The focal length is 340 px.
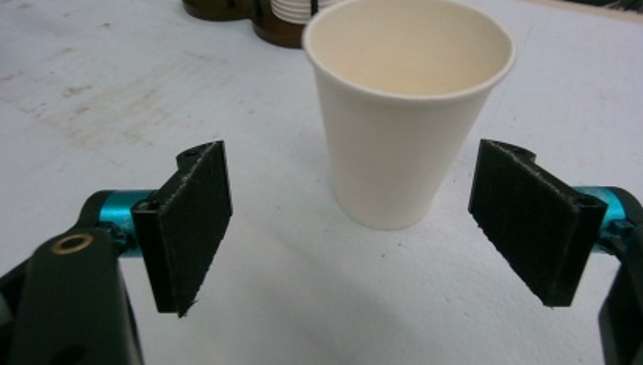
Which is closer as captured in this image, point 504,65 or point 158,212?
point 158,212

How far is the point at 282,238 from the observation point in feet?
0.569

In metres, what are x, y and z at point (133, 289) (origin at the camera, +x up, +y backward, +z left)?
(-0.050, -0.158, 0.087)

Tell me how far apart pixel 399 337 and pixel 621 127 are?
205 mm

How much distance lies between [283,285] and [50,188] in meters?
0.156

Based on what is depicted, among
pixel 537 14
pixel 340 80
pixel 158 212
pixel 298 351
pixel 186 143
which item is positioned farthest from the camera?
pixel 537 14

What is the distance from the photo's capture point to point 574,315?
14.4cm

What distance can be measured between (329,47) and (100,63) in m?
0.249

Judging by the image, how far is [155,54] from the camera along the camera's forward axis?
11.77 inches

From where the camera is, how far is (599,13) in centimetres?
31.7

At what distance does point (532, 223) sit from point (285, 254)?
0.377 ft

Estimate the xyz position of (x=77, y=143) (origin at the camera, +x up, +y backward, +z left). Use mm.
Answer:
(26, -225, 162)

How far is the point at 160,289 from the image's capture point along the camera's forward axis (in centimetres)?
7.2

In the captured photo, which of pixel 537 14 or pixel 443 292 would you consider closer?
pixel 443 292

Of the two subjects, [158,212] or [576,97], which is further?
[576,97]

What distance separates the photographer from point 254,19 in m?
0.311

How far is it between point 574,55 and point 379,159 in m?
0.252

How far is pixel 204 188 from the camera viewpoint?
85 mm

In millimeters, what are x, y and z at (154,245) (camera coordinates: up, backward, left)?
(-13, -70, 34)

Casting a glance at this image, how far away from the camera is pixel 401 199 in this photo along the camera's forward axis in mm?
152

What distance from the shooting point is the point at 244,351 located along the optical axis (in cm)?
14.0

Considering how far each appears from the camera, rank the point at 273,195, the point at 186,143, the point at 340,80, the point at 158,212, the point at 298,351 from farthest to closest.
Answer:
the point at 186,143 → the point at 273,195 → the point at 298,351 → the point at 340,80 → the point at 158,212

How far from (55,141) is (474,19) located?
26.1cm
